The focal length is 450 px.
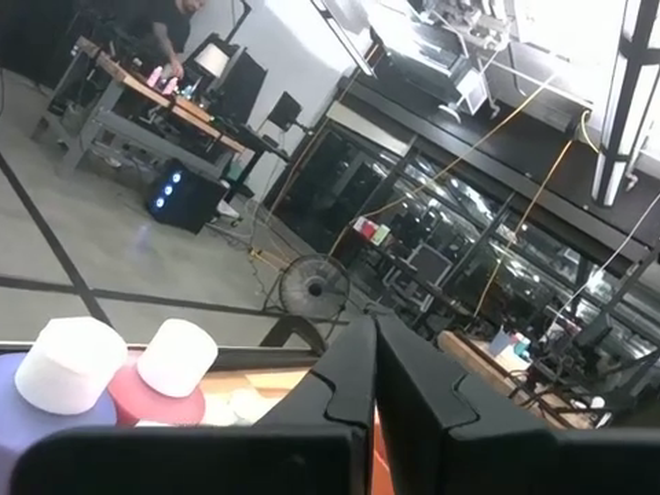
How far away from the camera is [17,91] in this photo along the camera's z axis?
367.2 cm

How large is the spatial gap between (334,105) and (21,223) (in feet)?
11.713

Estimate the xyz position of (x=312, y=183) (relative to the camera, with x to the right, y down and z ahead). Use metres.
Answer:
(-0.191, -0.716, 5.036)

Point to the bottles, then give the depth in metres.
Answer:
(173, 378), 0.304 metres

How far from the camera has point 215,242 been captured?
3865 mm

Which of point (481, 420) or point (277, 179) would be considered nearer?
point (481, 420)

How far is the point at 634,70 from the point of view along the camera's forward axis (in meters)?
2.062

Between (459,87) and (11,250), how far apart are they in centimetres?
344.5

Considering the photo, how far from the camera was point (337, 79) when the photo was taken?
496.8 cm

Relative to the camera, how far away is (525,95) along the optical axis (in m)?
3.897

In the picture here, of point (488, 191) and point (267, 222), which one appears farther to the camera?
point (267, 222)

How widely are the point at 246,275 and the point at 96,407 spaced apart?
3485 mm

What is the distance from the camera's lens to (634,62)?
2.016m

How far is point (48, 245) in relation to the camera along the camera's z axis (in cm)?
218.6

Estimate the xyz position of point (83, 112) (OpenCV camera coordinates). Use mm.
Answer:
(-1734, -951, 3162)

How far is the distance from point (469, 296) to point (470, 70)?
1998mm

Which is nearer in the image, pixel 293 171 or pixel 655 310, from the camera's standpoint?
pixel 655 310

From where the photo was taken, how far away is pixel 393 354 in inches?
3.35
